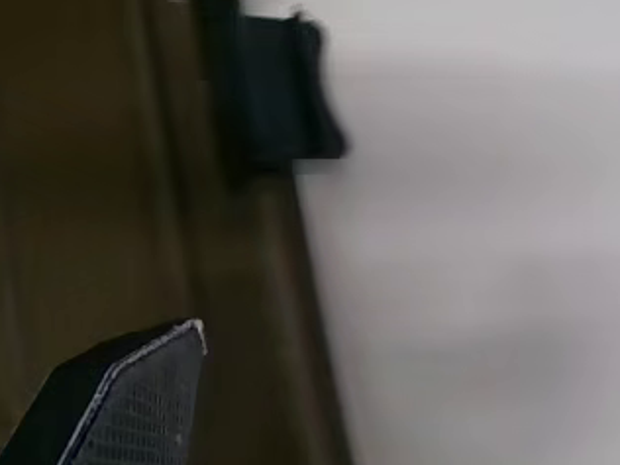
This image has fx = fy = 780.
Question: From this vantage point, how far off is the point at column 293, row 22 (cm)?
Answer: 18.1 centimetres

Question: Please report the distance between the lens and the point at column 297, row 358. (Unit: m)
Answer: 0.154 metres

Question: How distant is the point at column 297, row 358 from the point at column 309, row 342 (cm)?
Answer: 0.4 centimetres

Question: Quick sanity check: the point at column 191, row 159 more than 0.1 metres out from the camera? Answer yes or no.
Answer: Yes

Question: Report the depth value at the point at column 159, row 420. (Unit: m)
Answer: 0.084 metres

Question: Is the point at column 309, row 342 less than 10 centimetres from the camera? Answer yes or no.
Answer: No

